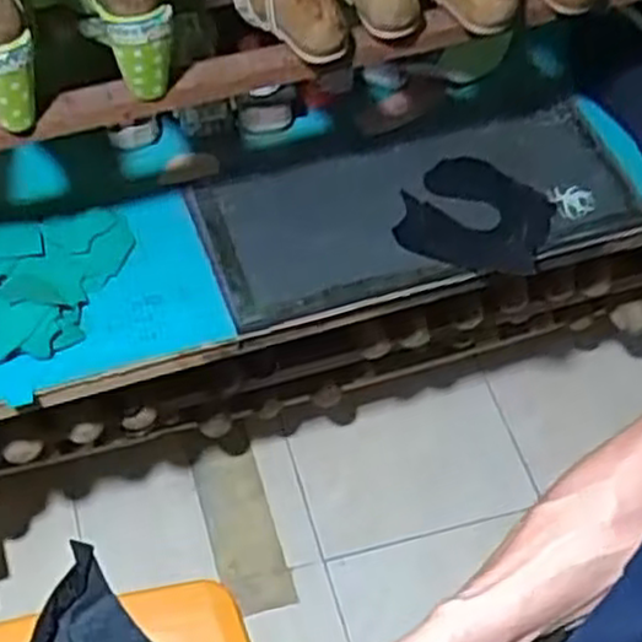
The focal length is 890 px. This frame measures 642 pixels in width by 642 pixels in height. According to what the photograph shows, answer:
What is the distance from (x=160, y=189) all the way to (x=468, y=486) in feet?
2.683

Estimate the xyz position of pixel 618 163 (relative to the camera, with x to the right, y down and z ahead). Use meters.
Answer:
(0.395, -0.205, 1.252)

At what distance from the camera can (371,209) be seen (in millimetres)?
1194

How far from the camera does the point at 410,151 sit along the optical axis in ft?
4.125

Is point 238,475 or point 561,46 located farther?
point 238,475

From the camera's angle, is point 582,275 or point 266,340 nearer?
point 266,340

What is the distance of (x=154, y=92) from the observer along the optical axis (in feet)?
3.006

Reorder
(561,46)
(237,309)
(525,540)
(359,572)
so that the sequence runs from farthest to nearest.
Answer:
(359,572) → (561,46) → (237,309) → (525,540)

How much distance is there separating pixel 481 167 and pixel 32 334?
0.616 meters

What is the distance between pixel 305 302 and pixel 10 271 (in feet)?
1.170

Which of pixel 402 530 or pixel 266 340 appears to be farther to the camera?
pixel 402 530

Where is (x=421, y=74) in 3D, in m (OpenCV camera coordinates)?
(0.139, -0.342, 1.317)

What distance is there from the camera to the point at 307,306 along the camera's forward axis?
3.585 feet

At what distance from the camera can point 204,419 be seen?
143.5 centimetres

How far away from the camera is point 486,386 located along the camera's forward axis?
1.790 metres

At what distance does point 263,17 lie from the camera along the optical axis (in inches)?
39.37

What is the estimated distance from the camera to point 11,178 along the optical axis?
1.162 m

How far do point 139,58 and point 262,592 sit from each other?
3.149ft

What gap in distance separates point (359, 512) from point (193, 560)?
316mm

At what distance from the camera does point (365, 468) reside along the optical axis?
167.9 cm

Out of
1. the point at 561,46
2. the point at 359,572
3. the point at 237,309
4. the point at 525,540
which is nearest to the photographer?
the point at 525,540

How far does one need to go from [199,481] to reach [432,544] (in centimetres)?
44.2

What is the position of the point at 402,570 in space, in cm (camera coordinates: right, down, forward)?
(14.4, 44.3, 155.8)
